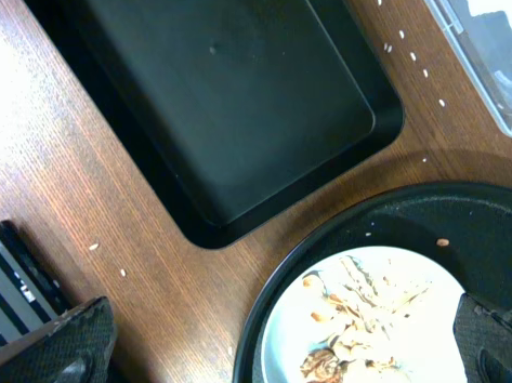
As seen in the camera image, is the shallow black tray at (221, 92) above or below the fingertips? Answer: In the camera image, the shallow black tray at (221, 92) is above the fingertips.
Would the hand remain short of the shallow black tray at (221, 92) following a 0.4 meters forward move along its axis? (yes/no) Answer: no
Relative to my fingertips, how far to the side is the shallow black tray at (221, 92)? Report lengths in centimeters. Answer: Close to 5.4 centimeters to the left.
